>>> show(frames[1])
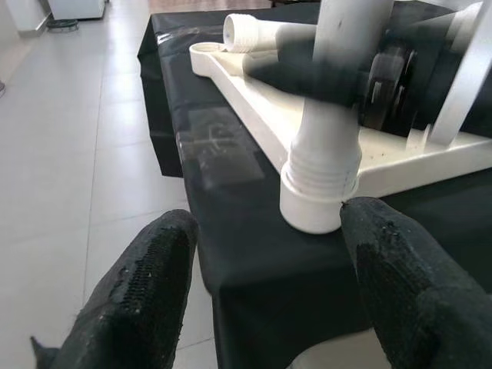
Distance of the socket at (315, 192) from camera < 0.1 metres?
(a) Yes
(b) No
b

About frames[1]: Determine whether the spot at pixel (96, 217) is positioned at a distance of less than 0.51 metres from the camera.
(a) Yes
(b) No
b

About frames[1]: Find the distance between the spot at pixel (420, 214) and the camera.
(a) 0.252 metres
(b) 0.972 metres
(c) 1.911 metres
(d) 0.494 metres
a

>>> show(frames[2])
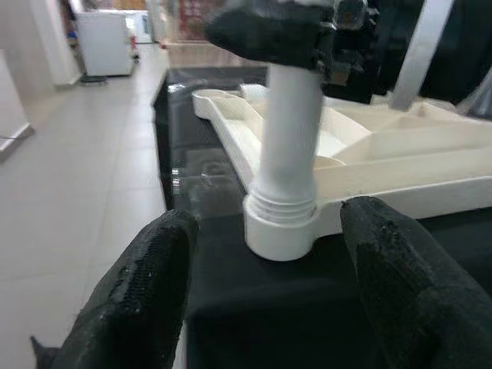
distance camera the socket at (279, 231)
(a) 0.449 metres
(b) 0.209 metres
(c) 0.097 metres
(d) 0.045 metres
b

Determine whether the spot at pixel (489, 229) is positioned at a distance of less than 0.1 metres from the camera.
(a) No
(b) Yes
a

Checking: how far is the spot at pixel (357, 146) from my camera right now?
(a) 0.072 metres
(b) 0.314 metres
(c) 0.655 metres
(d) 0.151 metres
b

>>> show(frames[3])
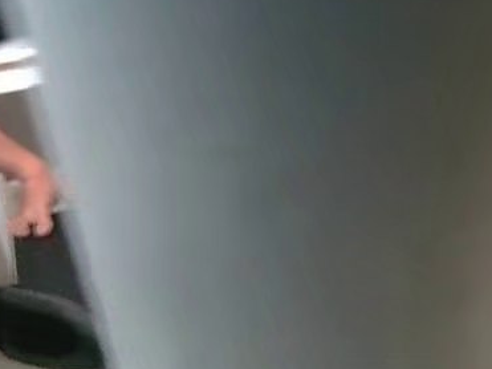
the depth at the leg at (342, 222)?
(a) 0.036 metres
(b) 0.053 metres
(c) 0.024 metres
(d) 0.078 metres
b

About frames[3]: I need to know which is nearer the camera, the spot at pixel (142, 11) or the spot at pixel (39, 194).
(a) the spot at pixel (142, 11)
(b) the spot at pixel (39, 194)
a

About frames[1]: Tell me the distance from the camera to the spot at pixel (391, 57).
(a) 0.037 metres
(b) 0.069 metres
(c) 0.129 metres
c

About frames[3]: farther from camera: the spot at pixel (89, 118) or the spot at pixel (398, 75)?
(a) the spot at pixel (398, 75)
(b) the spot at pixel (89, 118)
b

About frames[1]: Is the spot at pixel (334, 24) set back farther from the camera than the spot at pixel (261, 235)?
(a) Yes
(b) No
b

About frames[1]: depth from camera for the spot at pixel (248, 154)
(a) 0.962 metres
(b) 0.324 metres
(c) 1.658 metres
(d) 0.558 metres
b

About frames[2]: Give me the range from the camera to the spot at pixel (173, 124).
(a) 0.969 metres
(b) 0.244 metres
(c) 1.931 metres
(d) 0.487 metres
d

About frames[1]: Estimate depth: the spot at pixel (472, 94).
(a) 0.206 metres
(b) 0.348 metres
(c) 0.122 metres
c

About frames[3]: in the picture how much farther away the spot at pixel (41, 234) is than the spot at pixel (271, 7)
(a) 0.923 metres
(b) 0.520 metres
a

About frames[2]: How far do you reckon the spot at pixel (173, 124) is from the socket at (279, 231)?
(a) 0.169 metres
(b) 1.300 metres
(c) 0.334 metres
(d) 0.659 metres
c

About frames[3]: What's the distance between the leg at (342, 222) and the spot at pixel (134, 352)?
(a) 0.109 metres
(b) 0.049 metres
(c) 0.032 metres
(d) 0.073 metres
c

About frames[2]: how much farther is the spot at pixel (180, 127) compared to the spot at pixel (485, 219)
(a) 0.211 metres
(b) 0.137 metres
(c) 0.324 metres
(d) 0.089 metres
a

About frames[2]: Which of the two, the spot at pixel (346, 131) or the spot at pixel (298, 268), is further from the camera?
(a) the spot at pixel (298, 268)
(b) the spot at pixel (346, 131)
b

